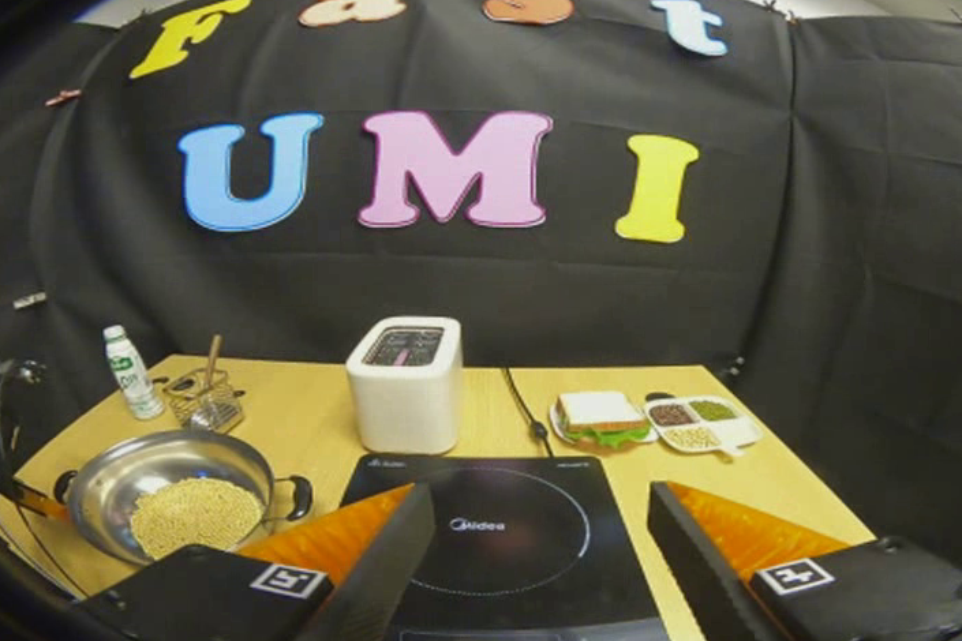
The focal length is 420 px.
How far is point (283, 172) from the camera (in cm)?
59.6
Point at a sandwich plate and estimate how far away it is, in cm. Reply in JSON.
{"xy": [599, 415], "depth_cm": 52.4}
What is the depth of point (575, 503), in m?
0.366
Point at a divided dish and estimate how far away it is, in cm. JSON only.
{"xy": [700, 423], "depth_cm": 56.4}
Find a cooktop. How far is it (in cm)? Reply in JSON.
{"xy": [509, 563], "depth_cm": 28.7}
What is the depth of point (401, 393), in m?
0.435
